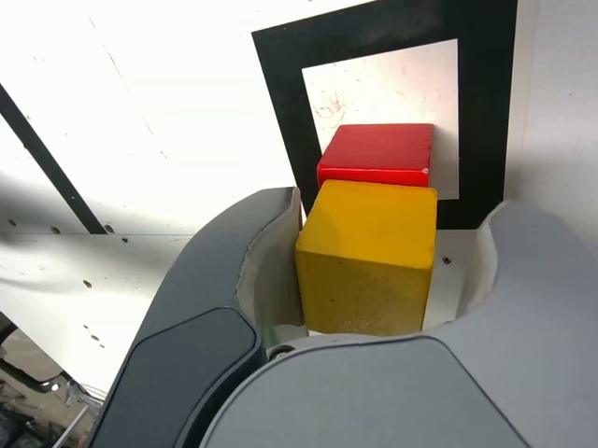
Where along the depth axis is the red block seen at 382,150, counting from the camera, in inches? No need to be exact.

5

What's the depth of point 543,172 in this frame, in inches? No need to be exact.

6

Looking at this photo, what's the depth of the yellow block seen at 360,246, in inches? No need to be exact.

4

Looking at this photo, is point 527,269 farther from the camera than the black square seen at 481,112?

nope

From where the camera stands, is point 515,39 or point 269,161 closer?

point 515,39

Given point 549,197 and point 53,418, return the one farther from the camera.

point 53,418

